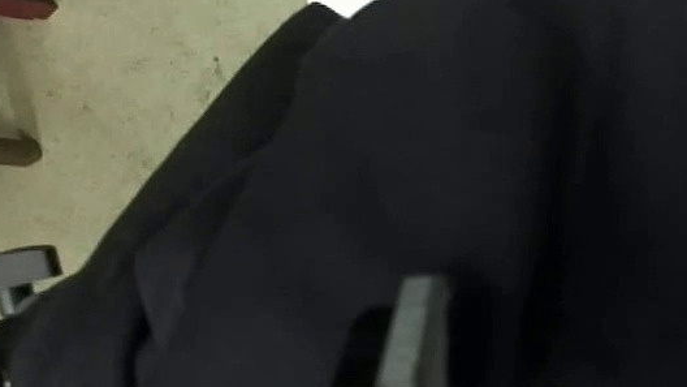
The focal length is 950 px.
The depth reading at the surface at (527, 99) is 16.3 centimeters.
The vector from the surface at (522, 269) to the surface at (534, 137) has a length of 2.3 centimeters.
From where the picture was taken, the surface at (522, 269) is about 15.8 centimeters away.
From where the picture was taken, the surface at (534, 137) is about 16.1 centimeters away.
